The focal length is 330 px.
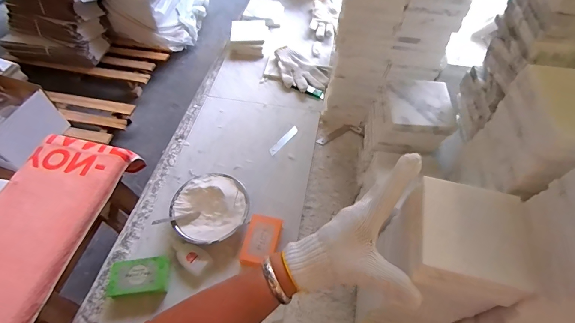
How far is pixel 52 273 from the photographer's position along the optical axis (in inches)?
31.84

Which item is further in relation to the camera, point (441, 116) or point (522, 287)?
point (441, 116)

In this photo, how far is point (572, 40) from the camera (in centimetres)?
34.1

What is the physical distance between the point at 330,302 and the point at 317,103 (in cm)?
50.0

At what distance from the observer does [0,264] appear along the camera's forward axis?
2.673 ft

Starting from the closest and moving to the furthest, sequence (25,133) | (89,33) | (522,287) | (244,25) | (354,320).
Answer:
(522,287)
(354,320)
(244,25)
(25,133)
(89,33)

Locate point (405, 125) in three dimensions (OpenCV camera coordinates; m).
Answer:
(0.182, -0.056, 0.503)

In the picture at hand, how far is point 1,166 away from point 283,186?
1.70 metres

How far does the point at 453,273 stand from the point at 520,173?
13.4 centimetres

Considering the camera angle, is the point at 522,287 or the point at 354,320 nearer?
the point at 522,287

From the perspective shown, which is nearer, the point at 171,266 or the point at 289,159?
the point at 171,266

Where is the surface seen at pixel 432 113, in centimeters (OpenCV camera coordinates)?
(22.9, -7.6, 51.7)

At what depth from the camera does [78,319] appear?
58.0 cm

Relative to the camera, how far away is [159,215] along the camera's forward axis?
0.68 m

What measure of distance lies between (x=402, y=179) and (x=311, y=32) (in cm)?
82.8

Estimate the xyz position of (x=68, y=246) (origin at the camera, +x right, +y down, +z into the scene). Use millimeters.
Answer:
(-565, 219, 842)

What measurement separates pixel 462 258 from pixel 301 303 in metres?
0.36

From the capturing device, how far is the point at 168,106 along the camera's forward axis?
7.045 feet

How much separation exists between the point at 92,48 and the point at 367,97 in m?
1.98

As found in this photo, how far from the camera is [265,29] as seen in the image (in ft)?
3.35

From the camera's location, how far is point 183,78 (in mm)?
2209

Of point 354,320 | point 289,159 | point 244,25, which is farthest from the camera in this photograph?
point 244,25

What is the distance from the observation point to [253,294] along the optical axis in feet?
1.10
